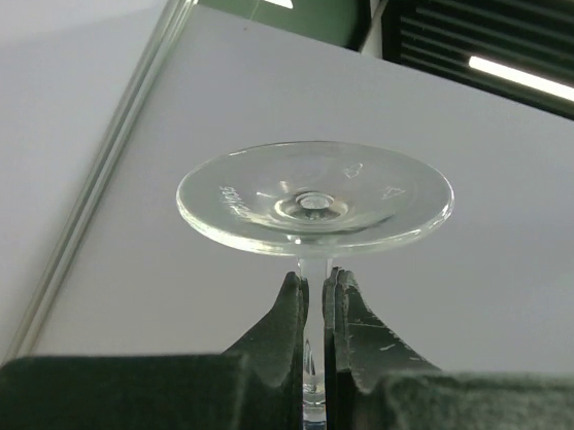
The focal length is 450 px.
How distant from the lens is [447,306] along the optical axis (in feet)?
2.19

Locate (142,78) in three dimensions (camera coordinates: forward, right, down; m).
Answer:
(0.827, -0.257, -0.245)

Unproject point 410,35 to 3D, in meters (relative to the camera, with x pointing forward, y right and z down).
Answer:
(2.643, 0.748, -1.084)

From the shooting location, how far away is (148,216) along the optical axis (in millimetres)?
819

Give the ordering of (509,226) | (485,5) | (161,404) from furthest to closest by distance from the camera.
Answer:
1. (485,5)
2. (509,226)
3. (161,404)

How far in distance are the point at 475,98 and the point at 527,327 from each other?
1.197 feet

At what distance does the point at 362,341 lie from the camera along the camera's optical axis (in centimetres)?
8.5

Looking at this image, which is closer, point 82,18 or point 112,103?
point 82,18

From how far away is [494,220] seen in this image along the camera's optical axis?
0.66 m

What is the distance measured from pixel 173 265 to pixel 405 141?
0.45 meters

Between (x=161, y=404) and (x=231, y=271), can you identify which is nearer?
(x=161, y=404)

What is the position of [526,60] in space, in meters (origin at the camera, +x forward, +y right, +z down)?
(2.328, 1.303, -0.846)

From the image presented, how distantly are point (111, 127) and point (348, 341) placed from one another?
0.83 metres

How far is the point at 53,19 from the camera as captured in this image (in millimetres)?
652

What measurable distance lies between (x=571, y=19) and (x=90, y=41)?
2094mm

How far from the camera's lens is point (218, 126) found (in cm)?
80.4

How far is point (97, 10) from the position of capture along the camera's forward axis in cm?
71.1

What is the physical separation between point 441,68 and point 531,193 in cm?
239.1

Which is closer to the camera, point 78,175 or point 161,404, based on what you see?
point 161,404

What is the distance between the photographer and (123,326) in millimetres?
808

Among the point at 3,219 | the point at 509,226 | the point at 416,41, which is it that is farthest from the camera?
the point at 416,41

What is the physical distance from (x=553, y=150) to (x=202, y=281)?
607 mm

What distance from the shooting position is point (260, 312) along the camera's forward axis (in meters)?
0.75
